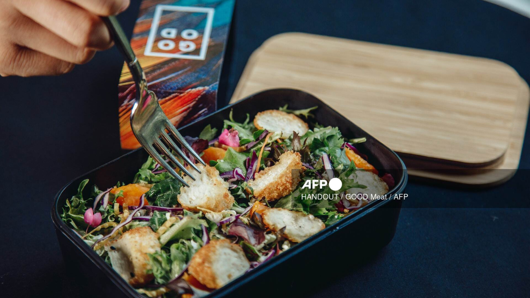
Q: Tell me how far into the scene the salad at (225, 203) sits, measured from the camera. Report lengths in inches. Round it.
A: 16 inches.
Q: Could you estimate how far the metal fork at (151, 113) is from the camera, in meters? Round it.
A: 0.41 meters.
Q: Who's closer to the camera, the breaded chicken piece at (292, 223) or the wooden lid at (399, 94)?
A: The breaded chicken piece.
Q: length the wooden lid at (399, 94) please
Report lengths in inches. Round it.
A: 8 inches.
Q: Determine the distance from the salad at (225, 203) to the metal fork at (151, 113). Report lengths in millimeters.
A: 62 millimeters.
